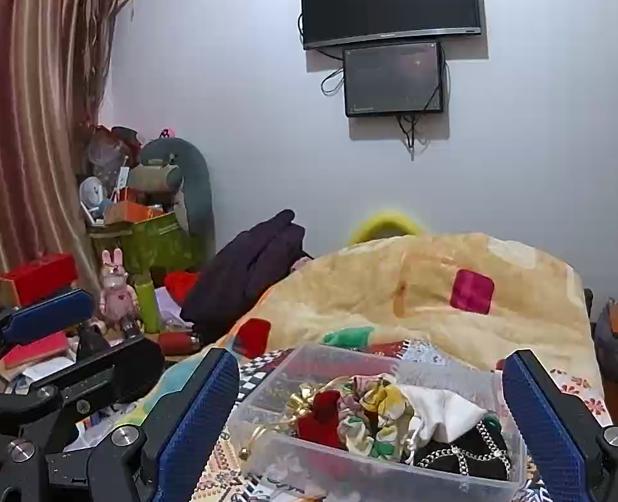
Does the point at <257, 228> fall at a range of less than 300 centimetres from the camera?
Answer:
Yes.
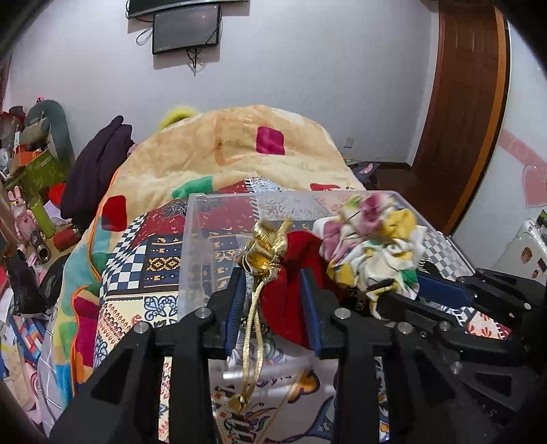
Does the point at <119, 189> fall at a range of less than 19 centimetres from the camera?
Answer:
No.
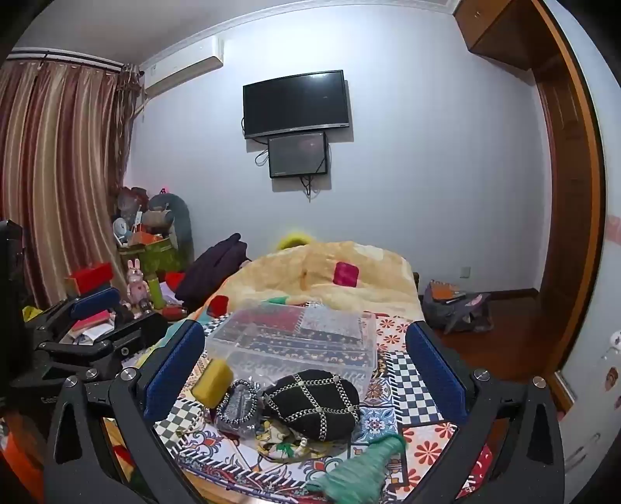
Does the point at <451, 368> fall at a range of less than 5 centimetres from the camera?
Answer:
No.
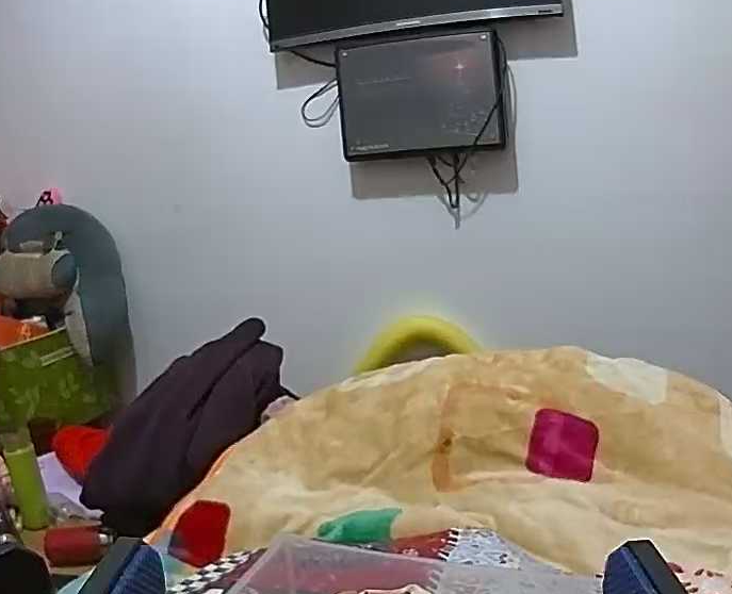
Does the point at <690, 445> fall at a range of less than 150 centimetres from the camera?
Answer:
Yes.
